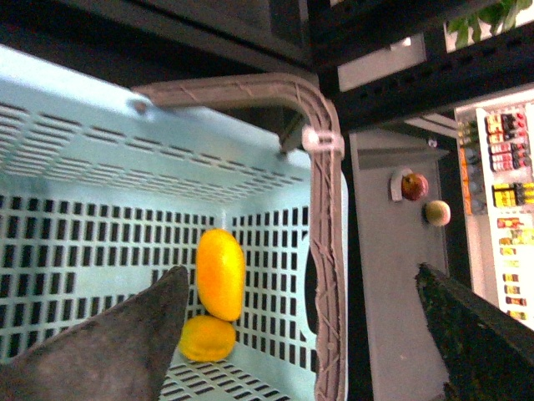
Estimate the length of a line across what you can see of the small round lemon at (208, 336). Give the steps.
Physical size ≈ 5.5 cm
Edge pixels: (202, 362), (213, 317)
Size in the image = √((213 - 202)² + (362 - 317)²) = 46 px
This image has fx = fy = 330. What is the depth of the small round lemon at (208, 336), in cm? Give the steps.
Depth = focal length × physical size / size in the image = 330 × 5.5 / 46 = 39.5 cm
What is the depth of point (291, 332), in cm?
40.8
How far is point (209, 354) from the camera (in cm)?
41.3
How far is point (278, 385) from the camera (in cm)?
39.7
